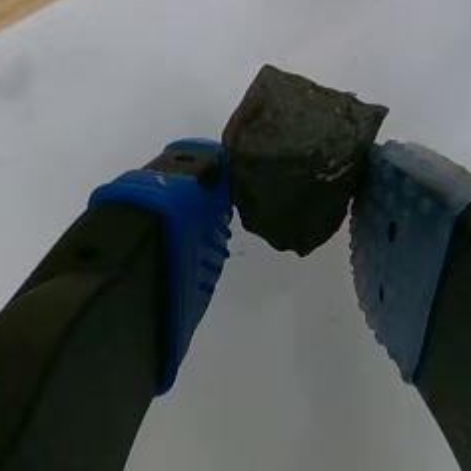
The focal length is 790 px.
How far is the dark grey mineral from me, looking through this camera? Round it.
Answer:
13 cm
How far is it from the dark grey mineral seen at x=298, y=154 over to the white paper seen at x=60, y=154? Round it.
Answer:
4 cm
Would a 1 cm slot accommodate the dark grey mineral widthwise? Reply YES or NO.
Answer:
NO
